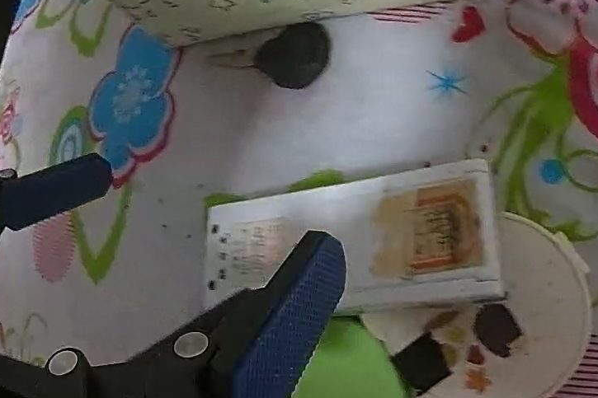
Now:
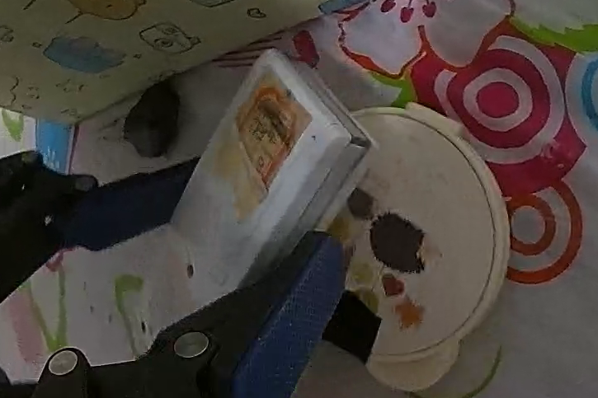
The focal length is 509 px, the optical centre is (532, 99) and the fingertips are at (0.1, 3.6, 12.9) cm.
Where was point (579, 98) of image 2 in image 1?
out of view
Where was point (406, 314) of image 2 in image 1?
[550, 232]
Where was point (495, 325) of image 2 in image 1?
out of view
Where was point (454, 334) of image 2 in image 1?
[582, 253]
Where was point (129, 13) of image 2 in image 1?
out of view
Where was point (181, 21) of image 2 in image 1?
out of view
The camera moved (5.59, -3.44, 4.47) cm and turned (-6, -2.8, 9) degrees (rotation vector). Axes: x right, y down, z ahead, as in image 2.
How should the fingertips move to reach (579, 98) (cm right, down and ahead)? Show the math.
Match in image 1: out of view, so can't triangulate
Depth by eye ≈ 14.2 cm
Right of the camera = (x - centre x) × depth / focal length = (579 - 532) × 14.2 / 509 = 1.3 cm
Down from the camera = (y - centre y) × depth / focal length = (98 - 99) × 14.2 / 509 = 0.0 cm
Offset = (right, down, depth) - fingertips = (1.3, 0.0, 14.2) - (0.1, 3.6, 12.9) = (1.2, -3.6, 1.3) cm
If I closed now, would that point be between the fingertips? no
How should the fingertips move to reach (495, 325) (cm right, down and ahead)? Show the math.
Match in image 1: out of view, so can't triangulate
Depth by eye ≈ 13.2 cm
Right of the camera ≈ -1.0 cm
Down from the camera ≈ 6.3 cm
Offset = (right, down, depth) - fingertips = (-1.0, 6.3, 13.2) - (0.1, 3.6, 12.9) = (-1.1, 2.7, 0.3) cm
If I closed now, would that point be between the fingertips? no
